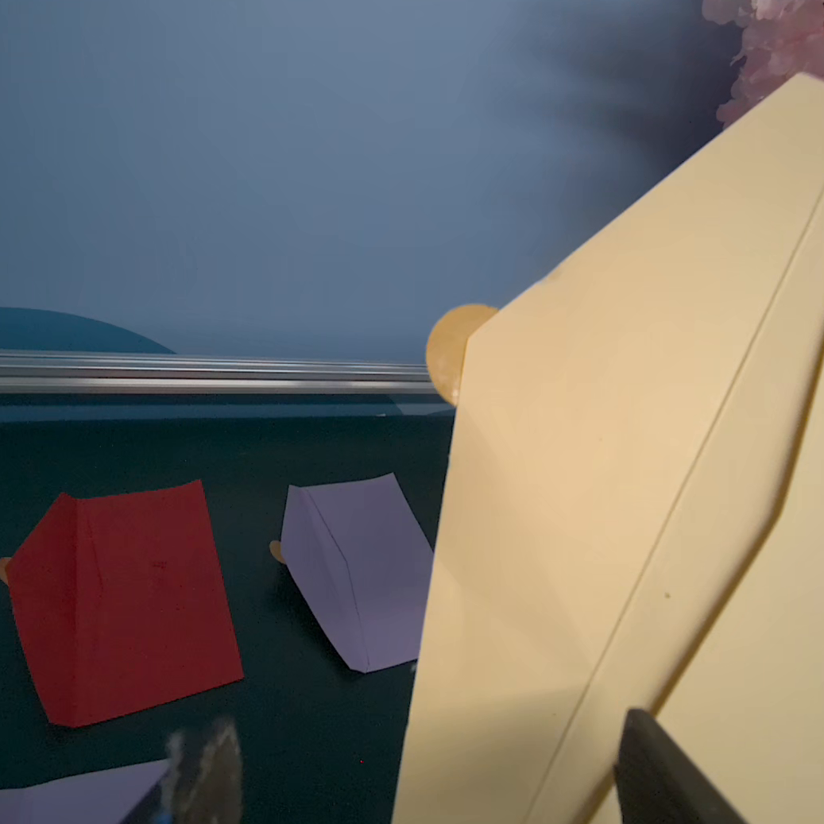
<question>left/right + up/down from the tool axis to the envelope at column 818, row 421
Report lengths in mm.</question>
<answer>right: 79 mm, then up: 39 mm</answer>
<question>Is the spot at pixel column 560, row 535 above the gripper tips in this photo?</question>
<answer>yes</answer>
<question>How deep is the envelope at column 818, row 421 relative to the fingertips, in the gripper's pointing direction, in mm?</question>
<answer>34 mm</answer>
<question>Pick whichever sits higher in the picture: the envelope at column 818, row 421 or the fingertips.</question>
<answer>the envelope at column 818, row 421</answer>
